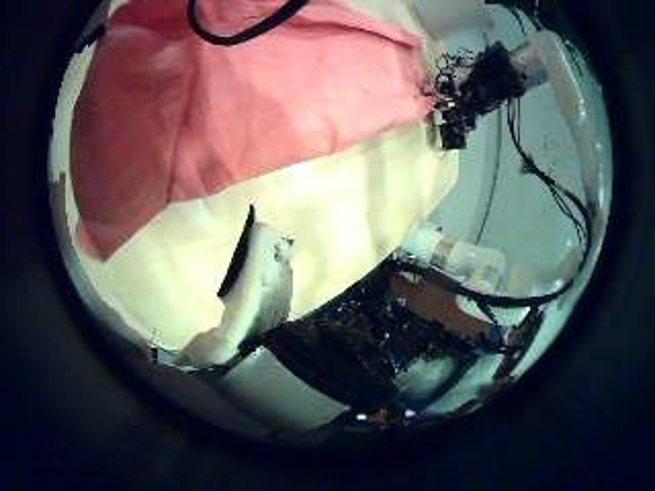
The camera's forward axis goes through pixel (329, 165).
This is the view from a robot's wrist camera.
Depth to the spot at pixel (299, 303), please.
~22.1 centimeters
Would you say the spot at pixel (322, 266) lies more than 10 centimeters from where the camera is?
yes
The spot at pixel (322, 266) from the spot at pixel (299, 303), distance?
~9.5 centimeters
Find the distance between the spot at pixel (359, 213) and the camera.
~25.3 centimeters
